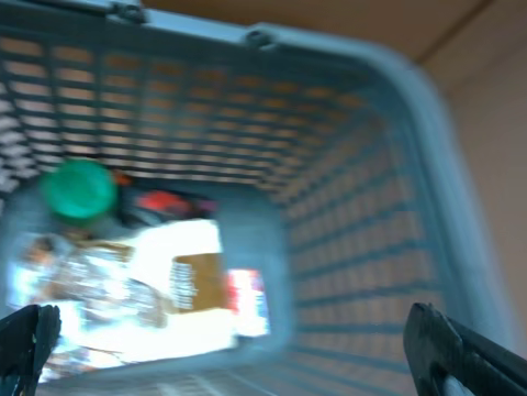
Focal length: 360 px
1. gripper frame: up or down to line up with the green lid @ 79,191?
down
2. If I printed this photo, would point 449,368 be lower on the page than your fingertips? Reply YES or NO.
YES
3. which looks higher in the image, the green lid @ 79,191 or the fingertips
the green lid @ 79,191
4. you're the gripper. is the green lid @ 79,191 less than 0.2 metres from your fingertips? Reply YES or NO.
NO
